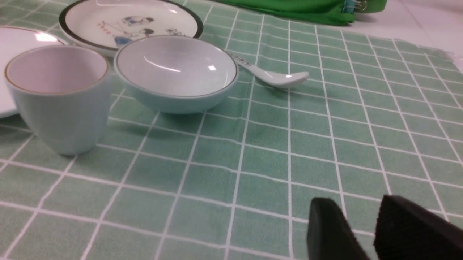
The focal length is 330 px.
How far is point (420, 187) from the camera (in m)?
0.333
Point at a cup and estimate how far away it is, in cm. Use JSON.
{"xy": [56, 75], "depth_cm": 28.8}
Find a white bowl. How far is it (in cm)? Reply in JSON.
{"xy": [177, 71], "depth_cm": 40.3}
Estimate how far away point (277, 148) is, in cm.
34.4
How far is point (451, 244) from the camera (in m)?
0.081
